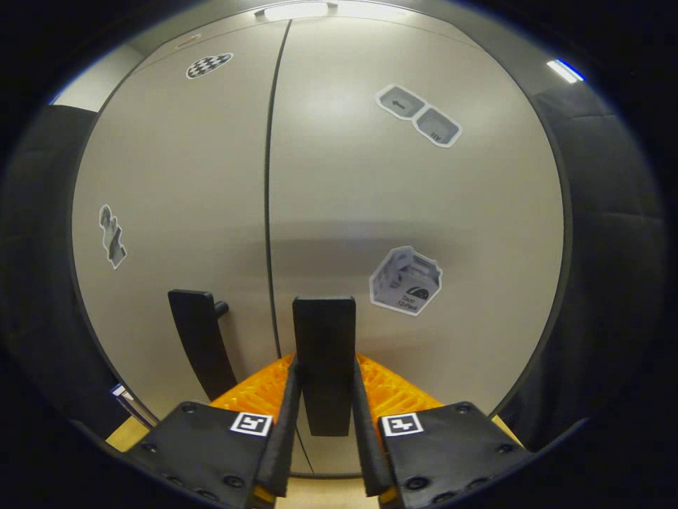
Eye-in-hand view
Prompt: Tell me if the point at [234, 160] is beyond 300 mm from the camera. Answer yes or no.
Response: No

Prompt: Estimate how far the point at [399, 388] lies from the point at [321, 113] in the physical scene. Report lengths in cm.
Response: Approximately 18.4 cm

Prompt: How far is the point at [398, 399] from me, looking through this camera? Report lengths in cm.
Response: Approximately 7.3 cm

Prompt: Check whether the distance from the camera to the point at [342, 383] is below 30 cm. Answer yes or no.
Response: Yes

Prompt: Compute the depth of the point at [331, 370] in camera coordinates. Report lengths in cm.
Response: Approximately 10.9 cm

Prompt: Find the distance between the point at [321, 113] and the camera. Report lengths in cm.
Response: Approximately 12.5 cm

